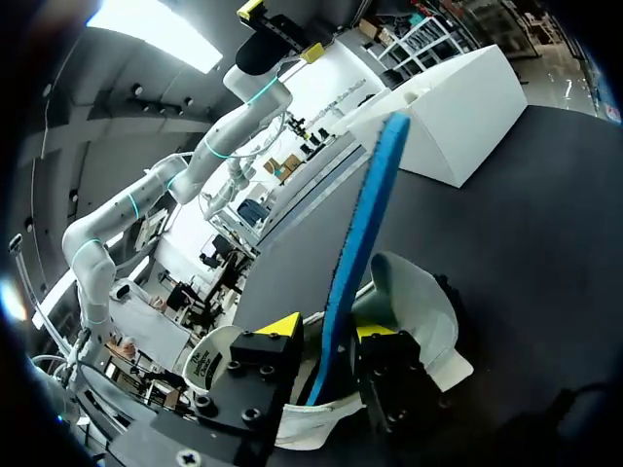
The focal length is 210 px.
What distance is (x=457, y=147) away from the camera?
220 millimetres

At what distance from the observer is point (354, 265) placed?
85mm

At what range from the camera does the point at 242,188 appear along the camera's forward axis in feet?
5.248

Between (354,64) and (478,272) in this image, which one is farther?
(354,64)

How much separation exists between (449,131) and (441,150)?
0.101 feet

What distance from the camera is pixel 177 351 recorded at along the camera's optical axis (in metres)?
0.895

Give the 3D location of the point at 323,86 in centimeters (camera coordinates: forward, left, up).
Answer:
(338.8, 5.3, 319.4)

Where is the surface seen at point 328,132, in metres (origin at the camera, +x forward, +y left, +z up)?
(3.608, -0.046, 2.080)

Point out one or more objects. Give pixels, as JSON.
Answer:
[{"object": "shoe", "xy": [419, 303]}]

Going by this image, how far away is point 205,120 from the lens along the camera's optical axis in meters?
3.282

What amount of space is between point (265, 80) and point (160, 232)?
18.857 feet

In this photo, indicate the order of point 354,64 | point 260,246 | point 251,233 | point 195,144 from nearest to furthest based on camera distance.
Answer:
1. point 260,246
2. point 251,233
3. point 354,64
4. point 195,144

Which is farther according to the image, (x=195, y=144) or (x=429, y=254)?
(x=195, y=144)

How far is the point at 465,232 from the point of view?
203mm

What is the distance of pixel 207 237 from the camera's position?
15.270ft

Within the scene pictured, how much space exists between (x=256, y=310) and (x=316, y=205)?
43.0 cm

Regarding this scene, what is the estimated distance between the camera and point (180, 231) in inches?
176.81

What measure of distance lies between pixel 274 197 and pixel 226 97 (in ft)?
8.670
